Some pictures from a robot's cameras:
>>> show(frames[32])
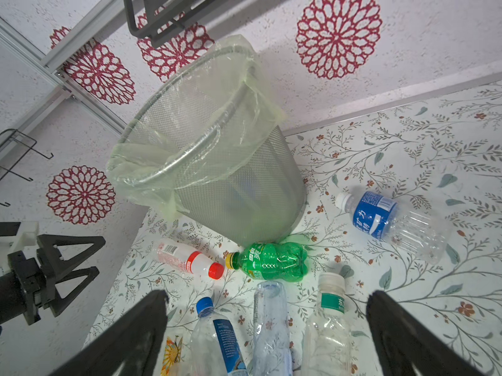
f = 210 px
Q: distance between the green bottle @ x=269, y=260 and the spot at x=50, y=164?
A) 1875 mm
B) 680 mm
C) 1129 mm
B) 680 mm
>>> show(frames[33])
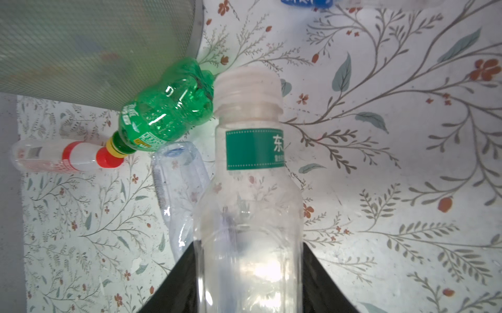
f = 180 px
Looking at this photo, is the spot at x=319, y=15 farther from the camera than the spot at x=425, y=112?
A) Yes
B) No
A) Yes
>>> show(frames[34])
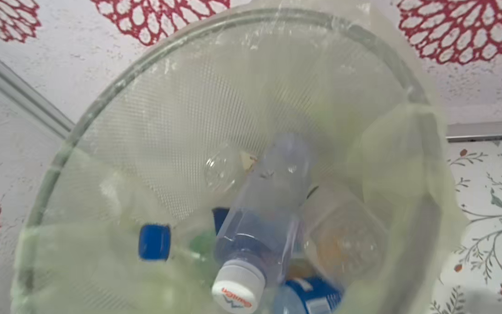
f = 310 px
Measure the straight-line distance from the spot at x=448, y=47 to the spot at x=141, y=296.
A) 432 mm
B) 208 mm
A) 432 mm
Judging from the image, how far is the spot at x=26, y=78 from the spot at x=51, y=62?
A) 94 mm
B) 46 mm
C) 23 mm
A) 94 mm
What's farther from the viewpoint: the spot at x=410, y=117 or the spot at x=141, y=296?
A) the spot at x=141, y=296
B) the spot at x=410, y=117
A) the spot at x=141, y=296
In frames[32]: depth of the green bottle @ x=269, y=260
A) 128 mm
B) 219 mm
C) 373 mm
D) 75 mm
C) 373 mm
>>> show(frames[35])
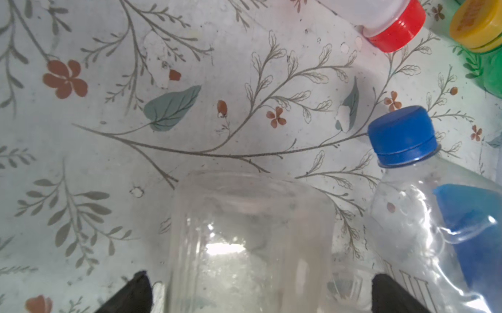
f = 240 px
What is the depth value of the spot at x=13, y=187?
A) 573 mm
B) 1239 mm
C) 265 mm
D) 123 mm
D) 123 mm
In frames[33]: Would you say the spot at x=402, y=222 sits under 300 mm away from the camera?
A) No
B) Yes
B) Yes
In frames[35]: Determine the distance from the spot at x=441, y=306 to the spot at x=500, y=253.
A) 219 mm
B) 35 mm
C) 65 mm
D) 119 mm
B) 35 mm
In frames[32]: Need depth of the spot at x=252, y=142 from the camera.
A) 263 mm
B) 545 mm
A) 263 mm
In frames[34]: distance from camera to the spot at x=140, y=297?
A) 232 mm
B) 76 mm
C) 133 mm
A) 232 mm
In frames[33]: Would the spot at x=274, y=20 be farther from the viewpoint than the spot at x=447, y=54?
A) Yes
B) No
A) Yes
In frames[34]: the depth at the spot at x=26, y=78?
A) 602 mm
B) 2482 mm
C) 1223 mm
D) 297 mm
A) 602 mm
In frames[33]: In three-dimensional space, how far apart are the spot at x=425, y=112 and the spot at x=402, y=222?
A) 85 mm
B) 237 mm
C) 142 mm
A) 85 mm
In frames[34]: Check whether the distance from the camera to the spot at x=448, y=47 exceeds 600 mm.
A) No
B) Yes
A) No
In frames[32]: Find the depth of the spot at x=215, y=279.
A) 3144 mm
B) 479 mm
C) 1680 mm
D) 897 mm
B) 479 mm
